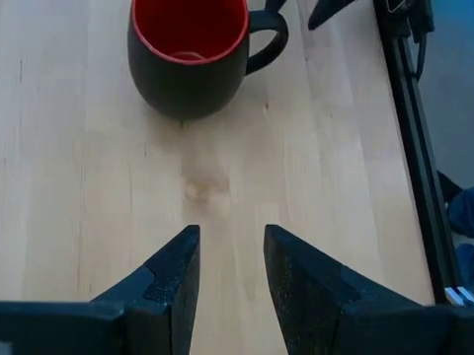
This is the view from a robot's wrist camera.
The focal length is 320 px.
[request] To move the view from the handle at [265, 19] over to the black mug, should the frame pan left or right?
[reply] Left
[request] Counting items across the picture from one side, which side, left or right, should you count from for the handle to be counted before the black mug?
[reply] Right
